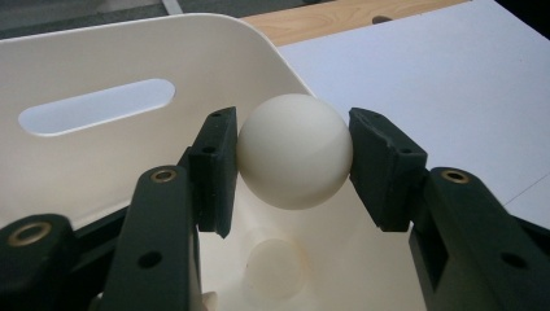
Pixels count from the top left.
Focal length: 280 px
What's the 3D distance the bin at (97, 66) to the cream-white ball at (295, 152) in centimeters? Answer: About 12 cm.
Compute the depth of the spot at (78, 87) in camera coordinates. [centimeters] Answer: About 15 cm.
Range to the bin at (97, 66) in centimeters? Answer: About 15 cm.
